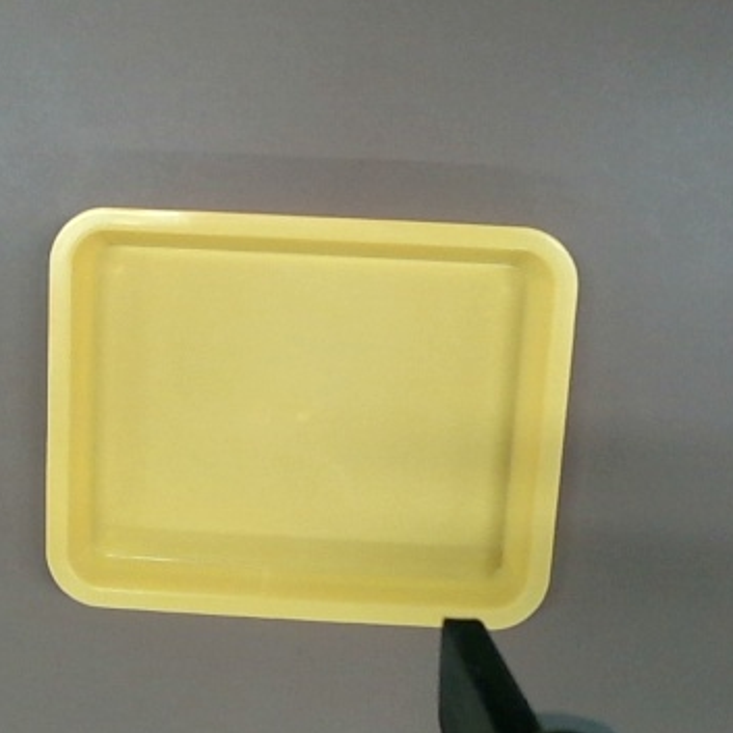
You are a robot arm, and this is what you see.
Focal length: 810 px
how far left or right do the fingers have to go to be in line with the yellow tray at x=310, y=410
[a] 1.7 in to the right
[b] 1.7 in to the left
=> [a]
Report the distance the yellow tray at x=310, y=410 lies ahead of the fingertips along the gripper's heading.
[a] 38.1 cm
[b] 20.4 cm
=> [a]
